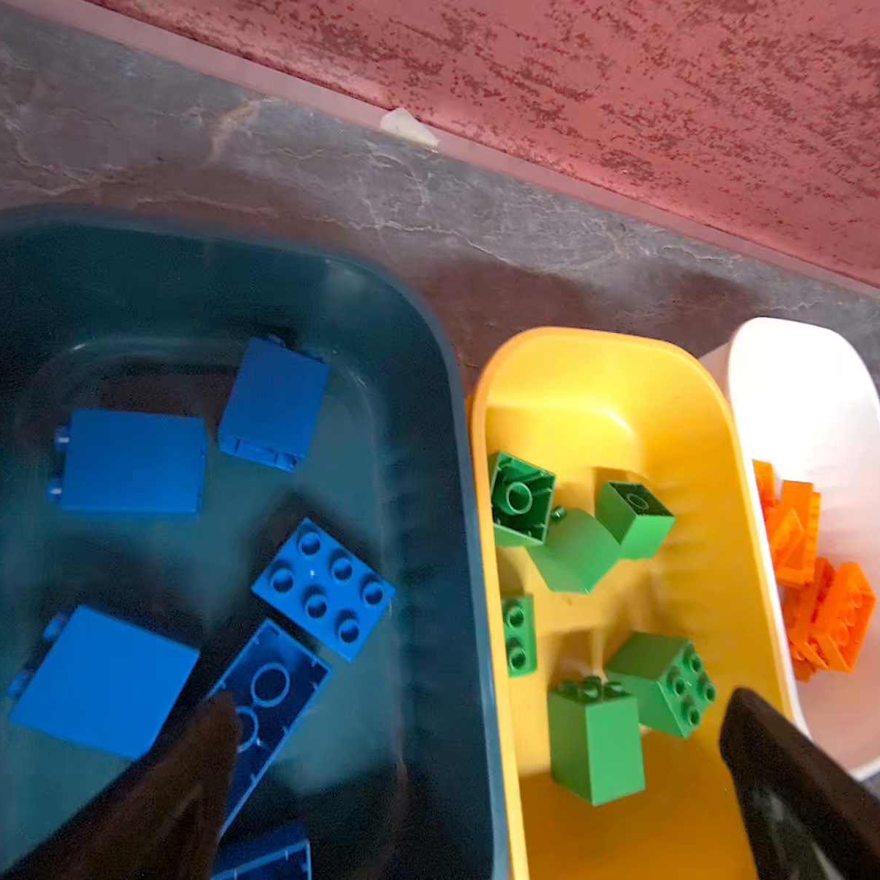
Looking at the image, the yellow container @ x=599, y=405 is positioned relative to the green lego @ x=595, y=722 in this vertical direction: up.
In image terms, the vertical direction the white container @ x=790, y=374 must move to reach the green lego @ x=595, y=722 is down.
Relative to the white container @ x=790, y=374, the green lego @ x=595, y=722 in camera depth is closer.
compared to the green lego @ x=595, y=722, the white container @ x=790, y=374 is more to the right in this shot.
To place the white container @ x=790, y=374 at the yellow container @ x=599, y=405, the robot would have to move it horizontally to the left in the image.
